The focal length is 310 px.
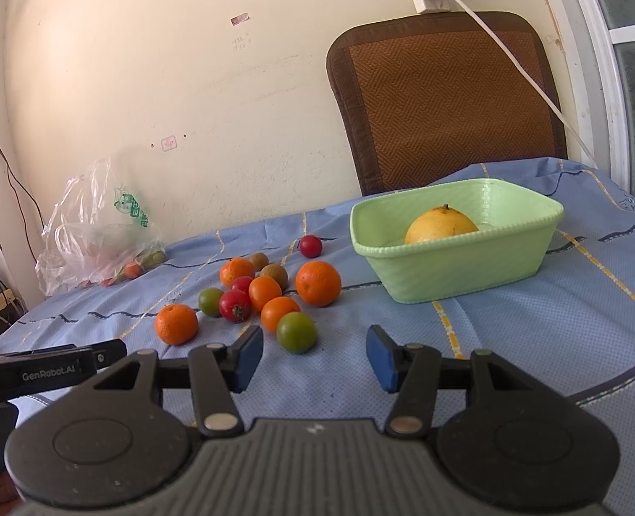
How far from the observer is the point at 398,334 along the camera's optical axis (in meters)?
0.20

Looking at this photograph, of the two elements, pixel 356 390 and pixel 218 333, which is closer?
pixel 356 390

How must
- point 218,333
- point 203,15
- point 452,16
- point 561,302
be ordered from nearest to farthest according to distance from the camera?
point 561,302, point 218,333, point 452,16, point 203,15

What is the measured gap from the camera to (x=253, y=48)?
0.43 metres

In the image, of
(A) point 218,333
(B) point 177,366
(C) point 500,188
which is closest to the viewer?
(B) point 177,366

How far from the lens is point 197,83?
1.508 feet

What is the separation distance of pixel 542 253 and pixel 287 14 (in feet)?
1.61

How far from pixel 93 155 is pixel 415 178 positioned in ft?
2.17

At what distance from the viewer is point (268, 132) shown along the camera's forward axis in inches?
19.10

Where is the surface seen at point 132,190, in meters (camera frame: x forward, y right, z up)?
(0.558, -0.384, 0.140)

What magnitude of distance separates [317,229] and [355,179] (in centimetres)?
11.3

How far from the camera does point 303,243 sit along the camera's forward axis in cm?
37.8

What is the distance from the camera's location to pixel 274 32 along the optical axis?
41.0cm

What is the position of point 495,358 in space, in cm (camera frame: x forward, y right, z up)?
(7.9, 5.3, -3.0)

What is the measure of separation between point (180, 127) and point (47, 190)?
48.5 centimetres

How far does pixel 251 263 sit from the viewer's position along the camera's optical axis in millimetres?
342

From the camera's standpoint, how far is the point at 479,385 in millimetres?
66

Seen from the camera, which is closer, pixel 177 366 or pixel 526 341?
pixel 177 366

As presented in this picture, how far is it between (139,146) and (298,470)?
0.64 m

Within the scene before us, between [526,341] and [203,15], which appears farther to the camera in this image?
[203,15]

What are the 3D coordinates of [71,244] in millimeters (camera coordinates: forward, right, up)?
(427, -433, 23)

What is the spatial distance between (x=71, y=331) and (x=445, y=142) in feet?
2.00

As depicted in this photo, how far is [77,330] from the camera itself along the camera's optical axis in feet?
1.06
